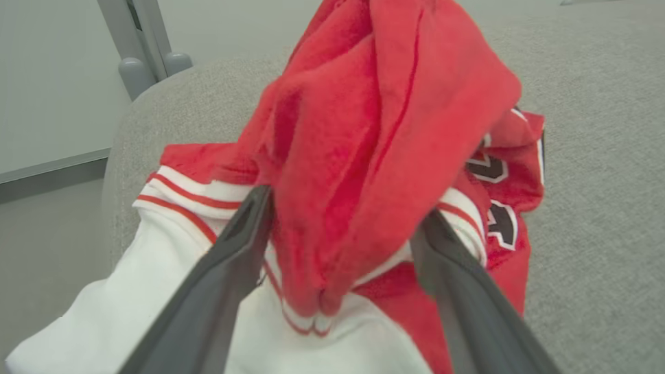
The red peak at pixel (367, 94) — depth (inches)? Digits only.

3.5

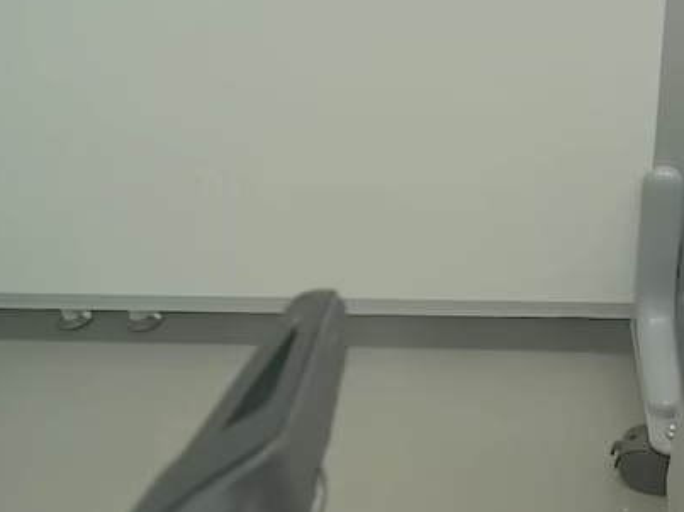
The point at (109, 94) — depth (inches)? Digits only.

33.4

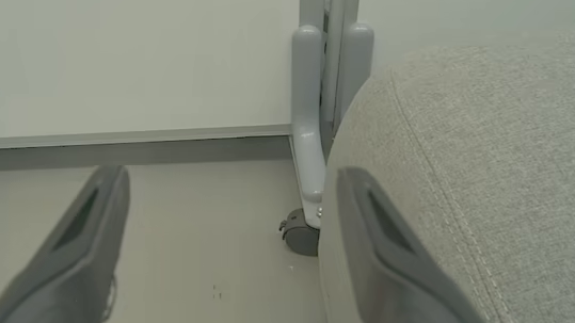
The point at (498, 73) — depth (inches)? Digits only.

14.8

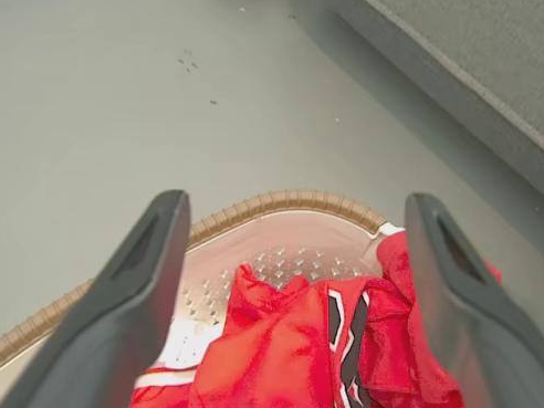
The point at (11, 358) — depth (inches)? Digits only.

10.6

